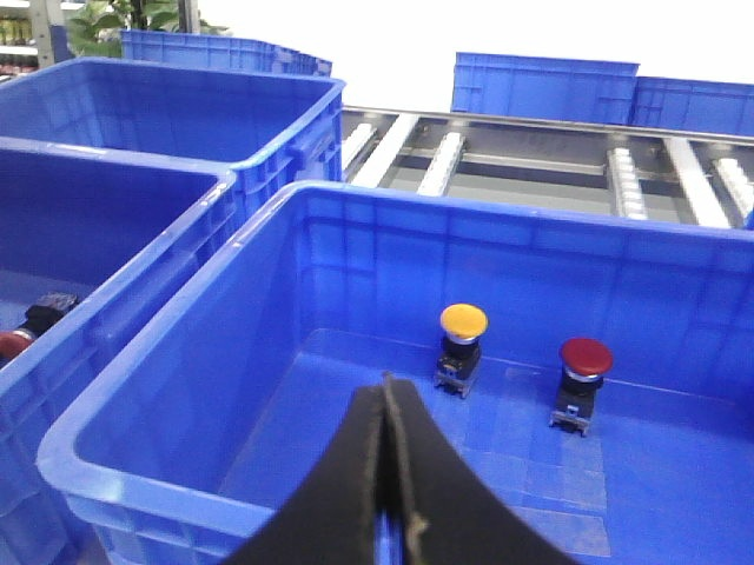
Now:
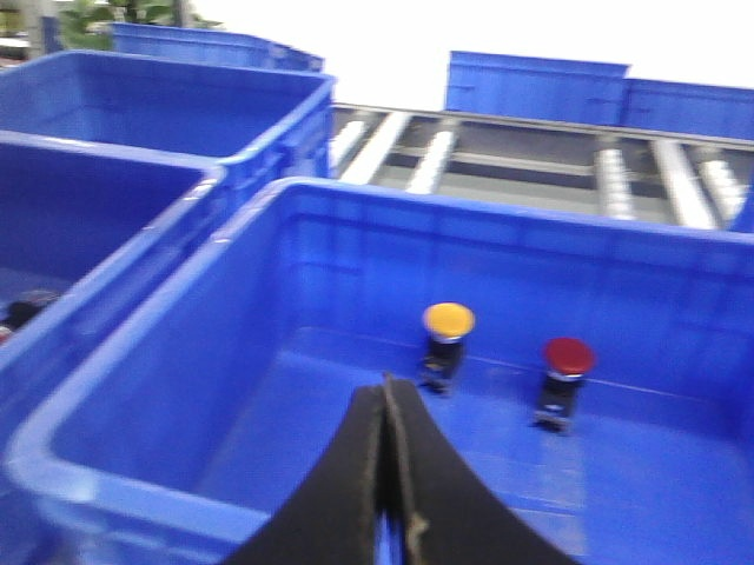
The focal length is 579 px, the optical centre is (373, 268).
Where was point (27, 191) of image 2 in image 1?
[43, 197]
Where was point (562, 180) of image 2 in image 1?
[573, 180]
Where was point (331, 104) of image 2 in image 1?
[340, 107]
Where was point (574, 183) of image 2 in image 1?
[586, 182]
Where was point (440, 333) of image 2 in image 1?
[455, 334]
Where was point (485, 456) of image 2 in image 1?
[504, 456]
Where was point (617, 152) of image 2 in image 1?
[630, 150]
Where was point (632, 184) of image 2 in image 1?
[645, 182]
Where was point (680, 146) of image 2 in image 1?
[693, 144]
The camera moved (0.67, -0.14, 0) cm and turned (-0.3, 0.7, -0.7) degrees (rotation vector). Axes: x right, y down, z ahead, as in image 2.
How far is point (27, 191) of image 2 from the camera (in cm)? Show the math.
In image 1: (43, 197)
Lens distortion: small
Corrected for the turn = (43, 197) rotated by (0.3, -0.7, 0.7) degrees = (34, 189)
Shift in x = 34 - 27 = 7 px, too small to triangulate
Depth ~ 58.4 cm
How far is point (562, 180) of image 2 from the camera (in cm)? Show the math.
In image 1: (573, 180)
Lens distortion: small
Corrected for the turn = (573, 180) rotated by (0.3, -0.7, 0.7) degrees = (566, 180)
Shift in x = 566 - 562 = 4 px, too small to triangulate
Depth ~ 109.9 cm
